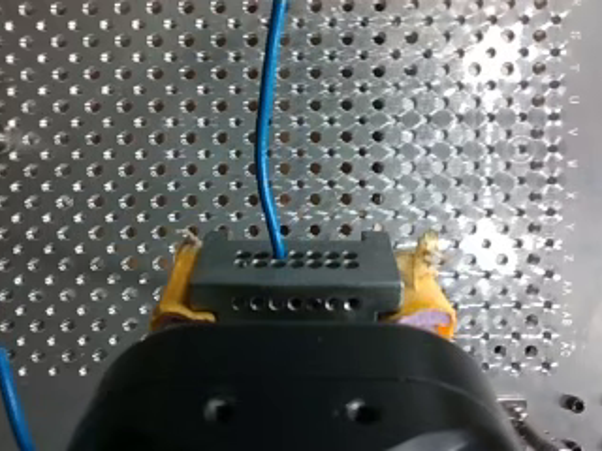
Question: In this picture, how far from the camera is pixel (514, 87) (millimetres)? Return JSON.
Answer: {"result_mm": 359}

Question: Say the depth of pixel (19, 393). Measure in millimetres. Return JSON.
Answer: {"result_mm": 368}

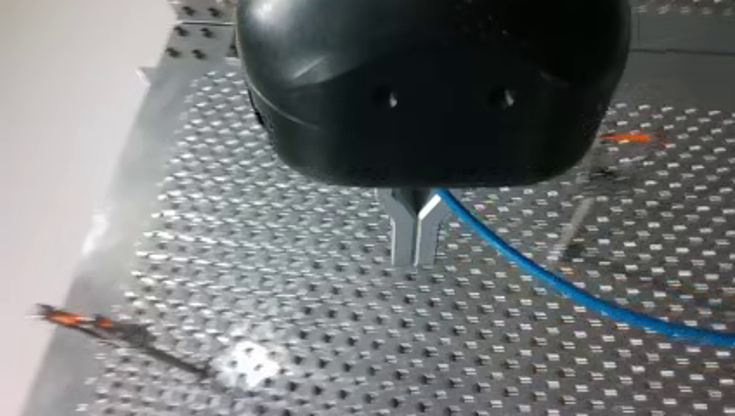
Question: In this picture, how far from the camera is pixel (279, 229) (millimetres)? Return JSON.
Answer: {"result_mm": 463}

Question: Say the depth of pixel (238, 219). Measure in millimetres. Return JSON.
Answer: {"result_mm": 472}

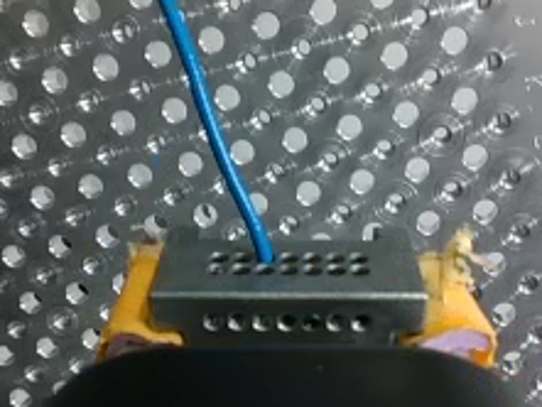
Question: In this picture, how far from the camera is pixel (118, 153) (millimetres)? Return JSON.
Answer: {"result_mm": 275}

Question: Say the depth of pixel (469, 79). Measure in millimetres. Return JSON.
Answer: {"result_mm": 249}

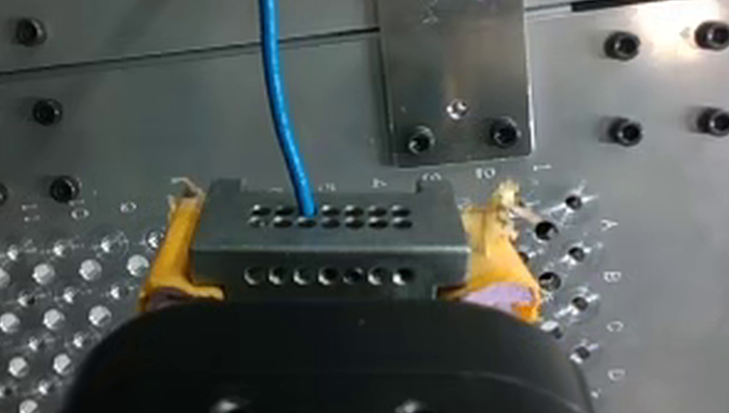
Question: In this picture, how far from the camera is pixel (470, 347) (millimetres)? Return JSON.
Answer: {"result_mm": 82}

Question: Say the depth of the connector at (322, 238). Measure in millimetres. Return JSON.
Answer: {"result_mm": 114}

